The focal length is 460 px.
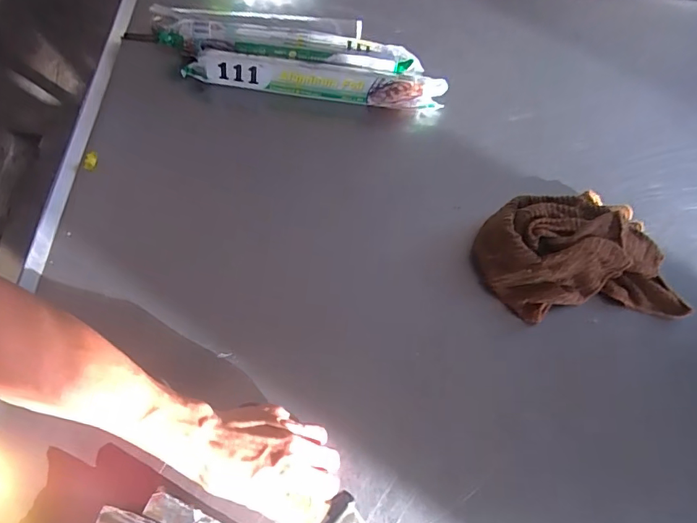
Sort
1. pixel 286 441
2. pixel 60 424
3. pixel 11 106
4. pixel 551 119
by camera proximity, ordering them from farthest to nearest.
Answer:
pixel 11 106 → pixel 551 119 → pixel 60 424 → pixel 286 441

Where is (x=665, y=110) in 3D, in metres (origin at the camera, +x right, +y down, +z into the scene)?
(0.474, -0.224, 0.752)

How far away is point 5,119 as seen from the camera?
1.430 metres

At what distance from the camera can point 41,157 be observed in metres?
1.387

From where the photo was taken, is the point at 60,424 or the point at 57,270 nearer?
the point at 60,424

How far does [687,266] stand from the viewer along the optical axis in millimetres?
618

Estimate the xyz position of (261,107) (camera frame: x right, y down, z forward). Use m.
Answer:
(-0.127, -0.217, 0.656)

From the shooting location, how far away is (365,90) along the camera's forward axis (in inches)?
25.03

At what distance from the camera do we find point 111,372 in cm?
34.4

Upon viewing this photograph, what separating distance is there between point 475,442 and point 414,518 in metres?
0.101

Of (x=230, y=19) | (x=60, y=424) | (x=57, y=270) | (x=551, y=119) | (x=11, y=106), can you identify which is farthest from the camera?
(x=11, y=106)

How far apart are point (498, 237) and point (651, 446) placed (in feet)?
0.897

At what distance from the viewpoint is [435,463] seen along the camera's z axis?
0.470m

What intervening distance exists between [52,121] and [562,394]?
161.0cm

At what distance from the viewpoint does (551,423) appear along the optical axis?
49.6cm

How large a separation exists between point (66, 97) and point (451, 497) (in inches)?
65.47

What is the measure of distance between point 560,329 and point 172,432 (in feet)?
1.428

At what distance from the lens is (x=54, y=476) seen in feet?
1.381

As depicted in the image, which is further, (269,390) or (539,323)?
(539,323)

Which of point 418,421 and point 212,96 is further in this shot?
point 212,96

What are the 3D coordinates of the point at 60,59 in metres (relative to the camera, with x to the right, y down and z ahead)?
(-0.998, -0.692, 1.541)

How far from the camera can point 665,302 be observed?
0.576 metres

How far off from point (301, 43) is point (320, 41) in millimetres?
26
